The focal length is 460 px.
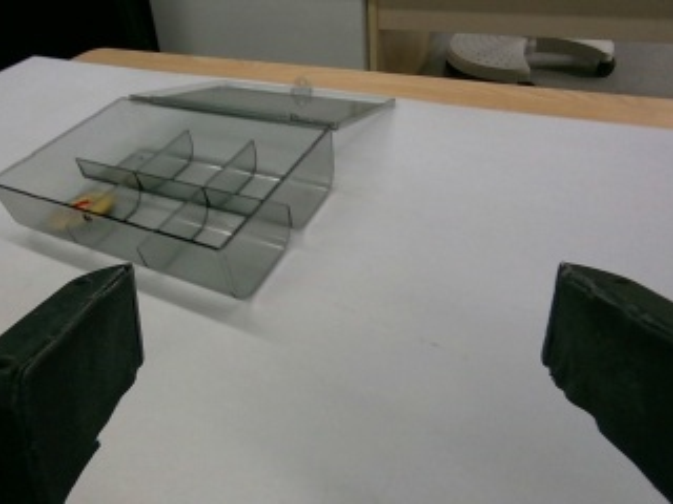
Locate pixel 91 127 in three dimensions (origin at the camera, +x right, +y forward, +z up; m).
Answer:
(-0.180, 0.323, 0.092)

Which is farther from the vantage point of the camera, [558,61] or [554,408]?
[558,61]

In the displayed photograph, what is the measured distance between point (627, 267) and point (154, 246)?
244 mm

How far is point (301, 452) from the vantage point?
0.181 metres

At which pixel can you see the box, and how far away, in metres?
(173,194), 0.295 metres

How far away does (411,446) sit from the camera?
181 millimetres

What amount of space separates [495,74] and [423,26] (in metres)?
0.450

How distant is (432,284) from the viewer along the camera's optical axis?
0.244m

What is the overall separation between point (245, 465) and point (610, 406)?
140 millimetres

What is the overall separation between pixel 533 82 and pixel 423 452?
1937mm

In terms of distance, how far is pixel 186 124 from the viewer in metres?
0.337

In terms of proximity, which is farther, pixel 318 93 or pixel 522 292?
pixel 318 93

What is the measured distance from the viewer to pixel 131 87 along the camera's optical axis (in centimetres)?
48.0

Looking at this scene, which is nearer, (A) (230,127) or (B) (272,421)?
(B) (272,421)

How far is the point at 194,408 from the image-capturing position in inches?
7.75

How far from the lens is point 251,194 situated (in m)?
0.311

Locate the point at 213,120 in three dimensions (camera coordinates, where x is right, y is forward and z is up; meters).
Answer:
(-0.089, 0.325, 0.095)

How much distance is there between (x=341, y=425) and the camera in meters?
0.189
